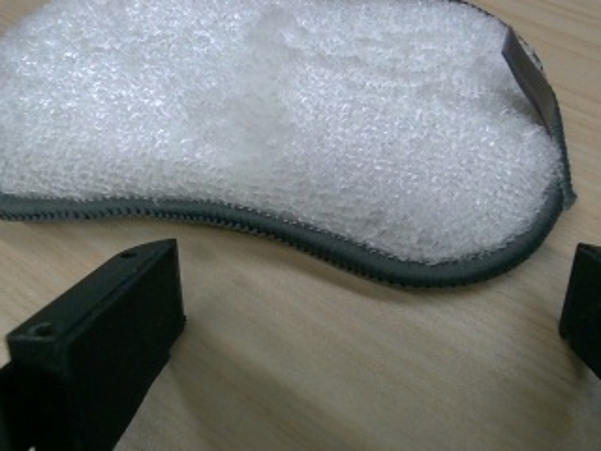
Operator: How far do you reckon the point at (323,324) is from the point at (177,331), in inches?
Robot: 1.3 inches
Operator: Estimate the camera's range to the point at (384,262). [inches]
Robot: 3.7 inches
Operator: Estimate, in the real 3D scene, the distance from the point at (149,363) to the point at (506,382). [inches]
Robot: 3.0 inches
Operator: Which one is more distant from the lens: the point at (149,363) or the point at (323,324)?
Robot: the point at (323,324)
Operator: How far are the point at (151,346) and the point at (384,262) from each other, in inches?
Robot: 2.1 inches
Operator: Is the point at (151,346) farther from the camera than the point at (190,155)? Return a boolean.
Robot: false
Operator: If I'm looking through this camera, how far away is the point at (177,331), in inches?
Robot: 3.6 inches
